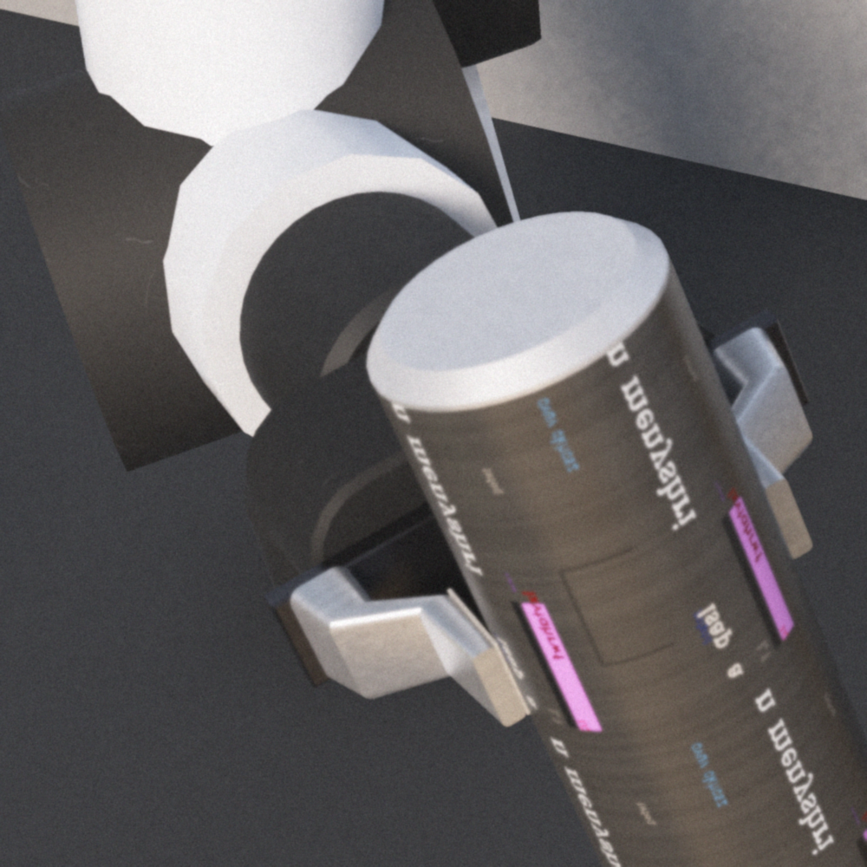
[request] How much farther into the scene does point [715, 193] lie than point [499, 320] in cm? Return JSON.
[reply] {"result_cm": 52.7}
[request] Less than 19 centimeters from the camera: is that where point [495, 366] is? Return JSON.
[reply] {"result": false}
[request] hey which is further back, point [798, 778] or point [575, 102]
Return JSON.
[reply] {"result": "point [575, 102]"}
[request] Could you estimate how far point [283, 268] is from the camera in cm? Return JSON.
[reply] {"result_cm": 63.5}
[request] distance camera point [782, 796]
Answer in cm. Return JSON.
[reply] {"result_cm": 52.2}
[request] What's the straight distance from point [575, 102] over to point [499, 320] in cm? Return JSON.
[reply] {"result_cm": 59.0}
